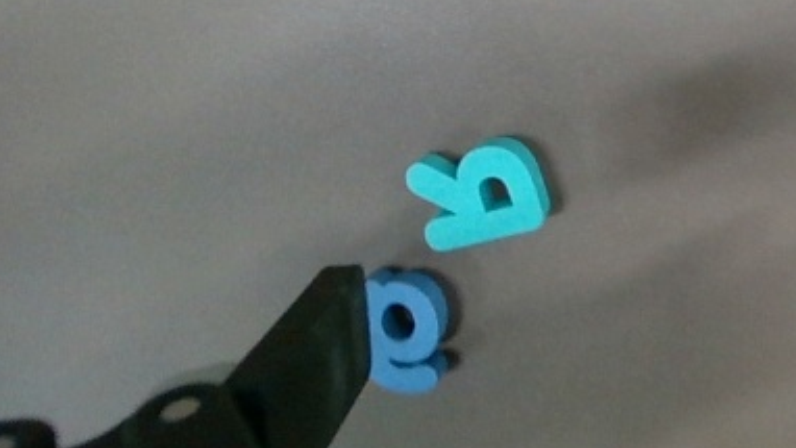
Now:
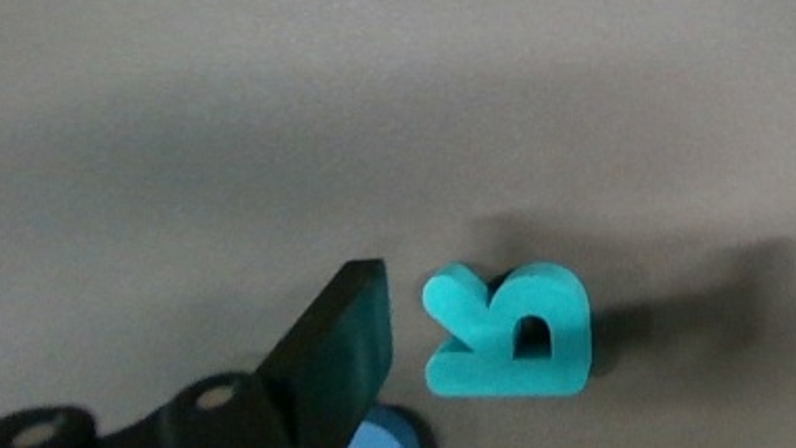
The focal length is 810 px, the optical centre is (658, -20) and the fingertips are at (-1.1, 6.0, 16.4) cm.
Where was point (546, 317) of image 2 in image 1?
[501, 176]
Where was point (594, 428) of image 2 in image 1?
[564, 248]
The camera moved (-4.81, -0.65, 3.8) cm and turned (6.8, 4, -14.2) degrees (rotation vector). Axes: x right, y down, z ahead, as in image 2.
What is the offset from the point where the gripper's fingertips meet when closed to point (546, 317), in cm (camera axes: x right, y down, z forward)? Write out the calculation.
Match in image 1: (501, 176)
Lens distortion: small
Without the rotation = (501, 176) rotated by (-6.8, -4, 14.2) degrees = (377, 230)
Disparity in x = 377 - 546 = -169 px
Pixels from centre = 377 - 658 = -281 px
Depth = (focal length · move right - pixels from centre · move ahead) / disparity = (810 · (-4.81) - (-281) · 3.8) / (-169) = (-3896.1 - (-1067.8)) / (-169) = -2828.3 / (-169) = 16.7 cm
Right of the camera = (x - centre x) · depth / focal length = (546 - 658) · 16.7 / 810 = -2.3 cm
Down from the camera = (y - centre y) · depth / focal length = (317 - (-20)) · 16.7 / 810 = 6.9 cm
Offset = (right, down, depth) - fingertips = (-2.3, 6.9, 16.7) - (-1.1, 6.0, 16.4) = (-1.2, 0.9, 0.3) cm
If I closed now, would that point be between the fingertips? maybe
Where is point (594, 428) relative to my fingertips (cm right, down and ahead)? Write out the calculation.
Match in image 1: (564, 248)
Lens distortion: small
Without the rotation = (564, 248) rotated by (-6.8, -4, 14.2) degrees = (421, 322)
Disparity in x = 421 - 594 = -173 px
Pixels from centre = 421 - 658 = -237 px
Depth = (focal length · move right - pixels from centre · move ahead) / disparity = (810 · (-4.81) - (-237) · 3.8) / (-173) = (-3896.1 - (-900.6)) / (-173) = -2995.5 / (-173) = 17.3 cm
Right of the camera = (x - centre x) · depth / focal length = (594 - 658) · 17.3 / 810 = -1.4 cm
Down from the camera = (y - centre y) · depth / focal length = (428 - (-20)) · 17.3 / 810 = 9.6 cm
Offset = (right, down, depth) - fingertips = (-1.4, 9.6, 17.3) - (-1.1, 6.0, 16.4) = (-0.3, 3.6, 0.9) cm
If I closed now, would that point be between the fingertips? no
